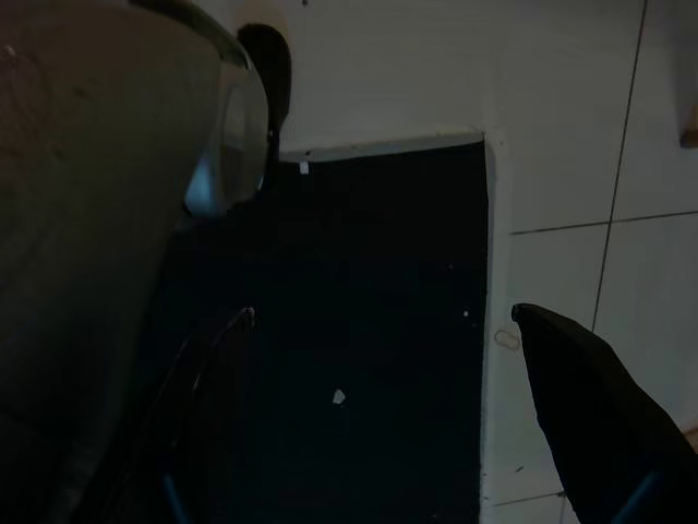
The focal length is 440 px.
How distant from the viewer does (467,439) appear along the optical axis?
2.376ft

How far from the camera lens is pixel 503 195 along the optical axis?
61.8 centimetres

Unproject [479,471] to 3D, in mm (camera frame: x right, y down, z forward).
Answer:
(220, 362, 745)

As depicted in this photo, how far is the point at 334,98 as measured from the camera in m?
0.551

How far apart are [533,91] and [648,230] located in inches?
11.13

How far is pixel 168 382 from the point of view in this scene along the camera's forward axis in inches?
2.97

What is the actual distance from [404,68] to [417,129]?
0.077 meters

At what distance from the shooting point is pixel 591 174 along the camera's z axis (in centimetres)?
62.6

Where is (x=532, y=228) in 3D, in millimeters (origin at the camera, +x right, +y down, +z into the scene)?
(264, -41, 636)

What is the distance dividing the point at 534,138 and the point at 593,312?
30.1 cm

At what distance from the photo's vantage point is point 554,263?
66.0 cm

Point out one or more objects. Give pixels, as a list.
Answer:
- floor (567,121)

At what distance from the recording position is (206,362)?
80mm

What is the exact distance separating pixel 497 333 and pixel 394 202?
271 millimetres

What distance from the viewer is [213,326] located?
8.9 centimetres
